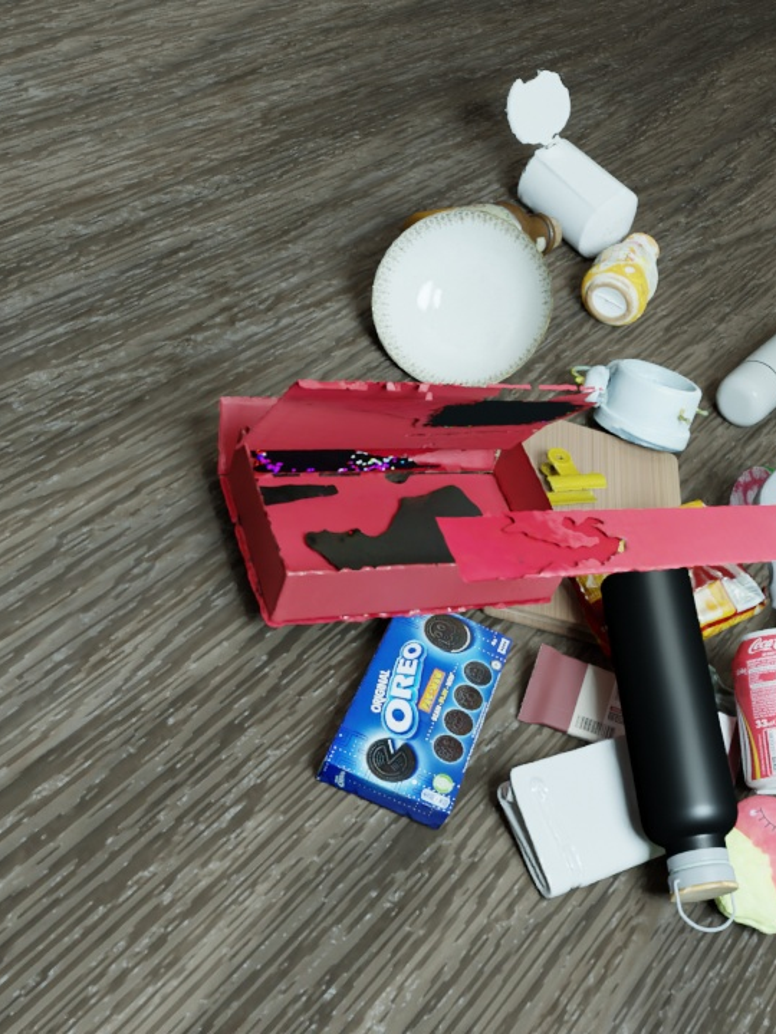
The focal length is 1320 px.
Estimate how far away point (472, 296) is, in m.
1.050
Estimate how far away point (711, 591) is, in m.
0.923
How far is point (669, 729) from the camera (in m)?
0.804
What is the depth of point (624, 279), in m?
1.200
